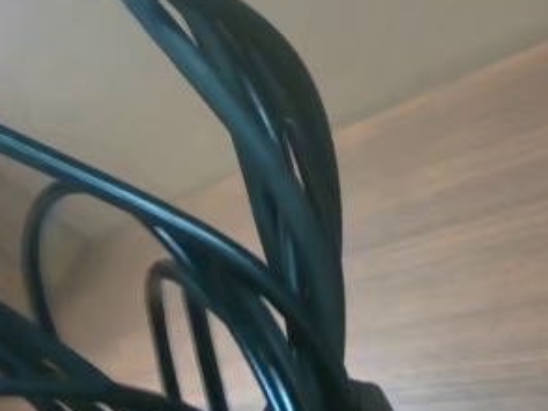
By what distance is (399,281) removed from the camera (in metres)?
0.53

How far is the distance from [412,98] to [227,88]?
66.8 cm

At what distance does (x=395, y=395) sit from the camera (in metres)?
0.46

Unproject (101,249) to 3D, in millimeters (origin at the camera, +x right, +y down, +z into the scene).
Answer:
(-296, 77, 1099)

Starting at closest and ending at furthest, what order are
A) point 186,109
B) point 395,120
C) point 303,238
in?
point 303,238 → point 395,120 → point 186,109

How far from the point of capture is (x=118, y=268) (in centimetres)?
98.8

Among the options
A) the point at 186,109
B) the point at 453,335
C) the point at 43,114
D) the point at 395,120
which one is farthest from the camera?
the point at 43,114

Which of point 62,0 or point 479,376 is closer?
point 479,376

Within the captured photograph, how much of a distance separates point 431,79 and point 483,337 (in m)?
0.37

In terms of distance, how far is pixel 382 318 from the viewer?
1.694 feet

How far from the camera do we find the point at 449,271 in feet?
1.64

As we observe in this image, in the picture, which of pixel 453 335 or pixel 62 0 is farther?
pixel 62 0

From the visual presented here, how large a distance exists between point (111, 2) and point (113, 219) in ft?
1.45

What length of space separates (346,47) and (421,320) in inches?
14.29

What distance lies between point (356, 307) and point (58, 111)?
0.60 metres

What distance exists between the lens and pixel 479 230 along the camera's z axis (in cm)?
50.5

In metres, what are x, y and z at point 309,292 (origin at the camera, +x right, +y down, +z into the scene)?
(0.005, 0.013, 0.089)

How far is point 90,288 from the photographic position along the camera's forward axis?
101.2 cm

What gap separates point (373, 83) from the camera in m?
0.74

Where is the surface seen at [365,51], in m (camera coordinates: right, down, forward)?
(0.110, -0.183, 0.708)

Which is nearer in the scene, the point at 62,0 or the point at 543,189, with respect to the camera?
the point at 543,189

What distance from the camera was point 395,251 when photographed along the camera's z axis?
1.842 feet

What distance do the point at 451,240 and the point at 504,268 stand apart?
6.7 cm
